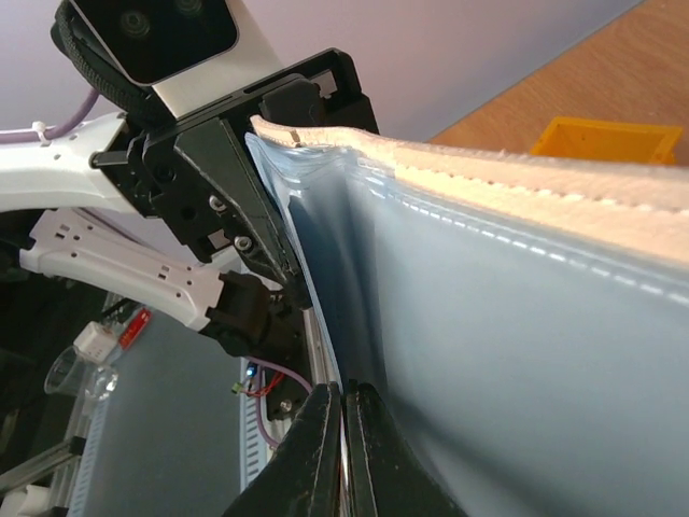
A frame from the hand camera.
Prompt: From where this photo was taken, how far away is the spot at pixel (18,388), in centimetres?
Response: Approx. 292.9 centimetres.

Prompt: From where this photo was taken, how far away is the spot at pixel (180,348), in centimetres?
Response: Approx. 75.9 centimetres.

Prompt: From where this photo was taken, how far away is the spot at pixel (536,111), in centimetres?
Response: Approx. 58.0 centimetres.

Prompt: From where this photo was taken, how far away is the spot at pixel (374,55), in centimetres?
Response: Approx. 64.0 centimetres.

